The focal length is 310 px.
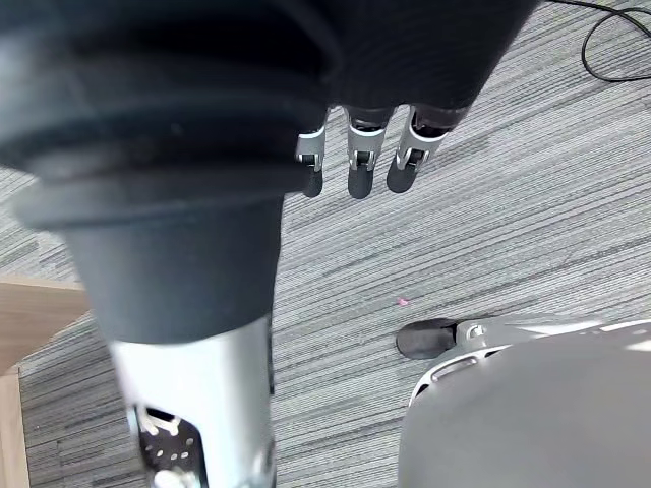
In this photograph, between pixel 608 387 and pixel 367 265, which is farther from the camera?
pixel 367 265

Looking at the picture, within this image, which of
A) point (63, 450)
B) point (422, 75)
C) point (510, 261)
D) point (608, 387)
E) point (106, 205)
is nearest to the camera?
point (106, 205)

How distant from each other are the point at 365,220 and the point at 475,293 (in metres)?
0.246

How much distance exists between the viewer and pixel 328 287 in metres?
0.631

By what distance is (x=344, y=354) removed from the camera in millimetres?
605

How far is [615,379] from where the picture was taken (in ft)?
0.480

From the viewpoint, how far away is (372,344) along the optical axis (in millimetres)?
592

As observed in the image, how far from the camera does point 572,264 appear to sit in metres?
0.513

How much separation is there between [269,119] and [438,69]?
40 millimetres

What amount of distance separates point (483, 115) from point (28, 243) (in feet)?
4.267

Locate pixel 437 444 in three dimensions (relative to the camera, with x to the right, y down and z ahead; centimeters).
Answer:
(7.1, 11.1, 18.0)

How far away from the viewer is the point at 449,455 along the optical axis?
0.163 metres

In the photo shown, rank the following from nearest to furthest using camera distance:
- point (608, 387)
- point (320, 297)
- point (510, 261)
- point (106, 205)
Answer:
point (106, 205) < point (608, 387) < point (510, 261) < point (320, 297)

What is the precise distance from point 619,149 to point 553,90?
0.505 feet

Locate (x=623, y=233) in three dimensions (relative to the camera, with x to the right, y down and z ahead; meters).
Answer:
(0.506, -0.040, 0.497)

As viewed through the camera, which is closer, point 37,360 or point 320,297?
point 320,297

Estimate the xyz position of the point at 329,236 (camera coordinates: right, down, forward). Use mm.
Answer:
(24, -44, 646)

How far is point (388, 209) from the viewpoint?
615mm

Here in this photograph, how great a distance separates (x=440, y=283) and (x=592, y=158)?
0.336 m

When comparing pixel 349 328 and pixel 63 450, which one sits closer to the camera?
pixel 349 328

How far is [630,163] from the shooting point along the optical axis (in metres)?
0.506

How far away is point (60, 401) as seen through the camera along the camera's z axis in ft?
2.653

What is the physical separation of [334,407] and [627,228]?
0.598 metres
